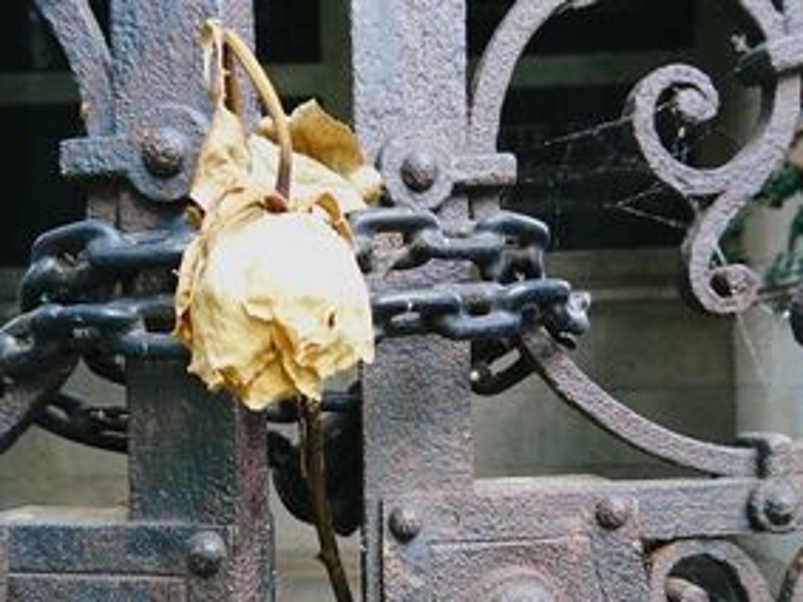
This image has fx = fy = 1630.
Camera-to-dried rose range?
It's roughly 404mm from the lens.

